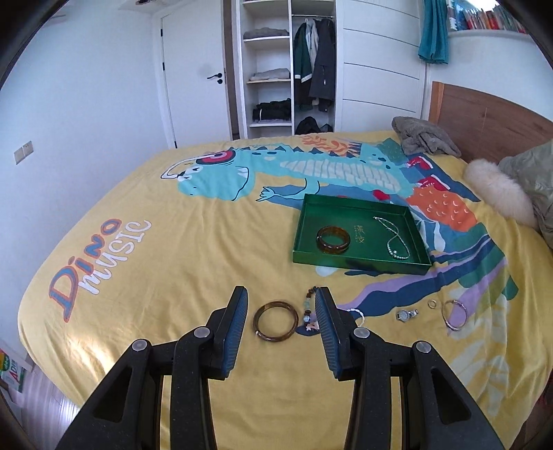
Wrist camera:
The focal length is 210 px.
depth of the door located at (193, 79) 158.6 centimetres
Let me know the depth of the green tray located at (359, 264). 40.2 centimetres
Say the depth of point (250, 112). 155.4 centimetres
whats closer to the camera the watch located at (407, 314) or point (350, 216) The watch located at (407, 314)
